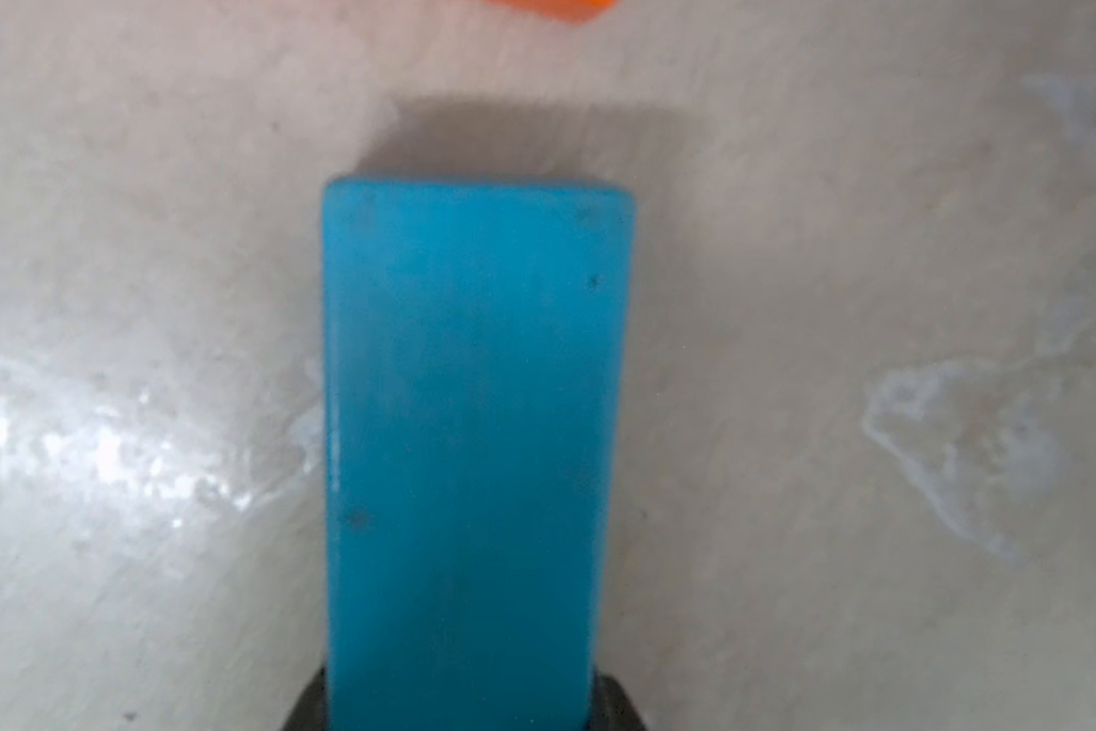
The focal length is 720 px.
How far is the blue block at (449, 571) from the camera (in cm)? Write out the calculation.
Actual size ≈ 2.9 cm
Opposite edges: (327, 568), (598, 576)
Size in the image = √((598 - 327)² + (576 - 568)²) = 271 px
Depth = focal length × actual size / size in the image = 720 × 2.9 / 271 = 7.7 cm
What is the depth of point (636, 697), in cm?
10.0
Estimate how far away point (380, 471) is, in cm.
7.6
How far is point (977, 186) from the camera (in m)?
0.085
